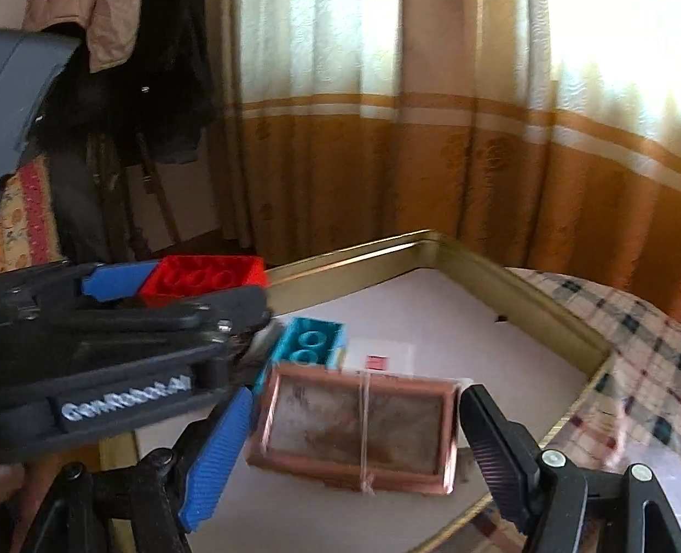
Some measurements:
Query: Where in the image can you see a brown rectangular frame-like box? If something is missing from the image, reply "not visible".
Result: 357,429
